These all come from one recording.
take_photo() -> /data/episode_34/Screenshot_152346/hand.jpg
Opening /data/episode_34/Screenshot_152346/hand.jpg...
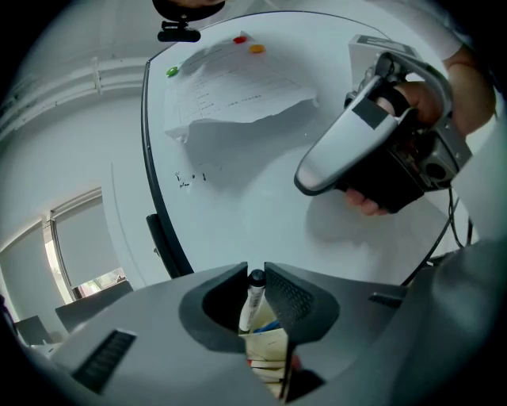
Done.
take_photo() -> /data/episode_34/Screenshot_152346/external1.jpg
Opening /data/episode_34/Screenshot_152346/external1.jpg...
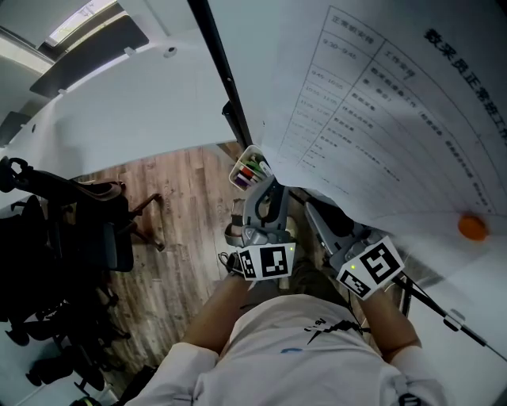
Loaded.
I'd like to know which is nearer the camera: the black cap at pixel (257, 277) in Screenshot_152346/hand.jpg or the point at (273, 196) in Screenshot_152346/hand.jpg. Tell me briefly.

The nearer one is the black cap at pixel (257, 277) in Screenshot_152346/hand.jpg.

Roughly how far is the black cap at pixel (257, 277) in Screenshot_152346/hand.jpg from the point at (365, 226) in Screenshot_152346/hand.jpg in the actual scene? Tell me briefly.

0.146 m

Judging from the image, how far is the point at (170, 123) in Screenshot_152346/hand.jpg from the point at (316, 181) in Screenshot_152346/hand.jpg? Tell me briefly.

Around 0.173 m.

